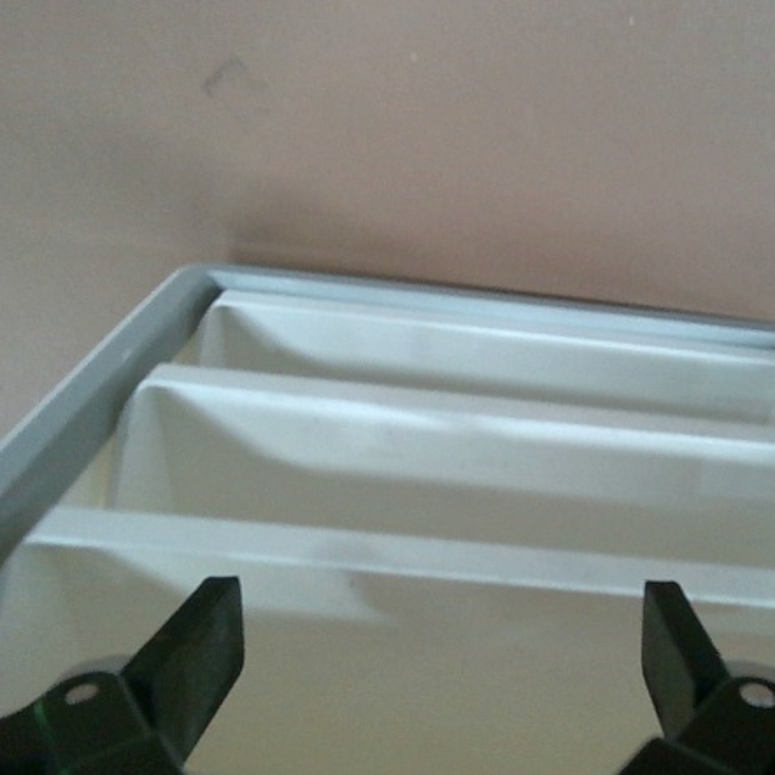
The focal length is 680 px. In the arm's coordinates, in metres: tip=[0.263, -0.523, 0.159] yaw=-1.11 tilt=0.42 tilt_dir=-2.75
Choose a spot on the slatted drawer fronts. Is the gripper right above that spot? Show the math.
Slatted drawer fronts: pixel (498, 460)
Spot straight below the gripper: (445, 593)
Error right in the image ≈ 0.012 m
Error up in the image ≈ -0.012 m, after correcting for the viewing angle (in raw pixels, the point is above the landing spot)
Image right, in the arm's axes = (cos(yaw), sin(yaw)) = (cos(-1.11), sin(-1.11)) = (0.445, -0.896)
Image up, in the arm's axes = (-sin(yaw), cos(yaw)) = (0.896, 0.445)
Move = error right * image right + error up * image up = 0.012 * (0.445, -0.896) + (-0.012) * (0.896, 0.445) = (-0.005, -0.016) m
Target = tip + move = (0.263, -0.523) + (-0.005, -0.016) = (0.258, -0.539) m
Length of the move = sqrt((-0.005)^2 + (-0.016)^2) = 0.017 m
Lined up (within 0.02 m)? 0.017 < 0.02, so yes
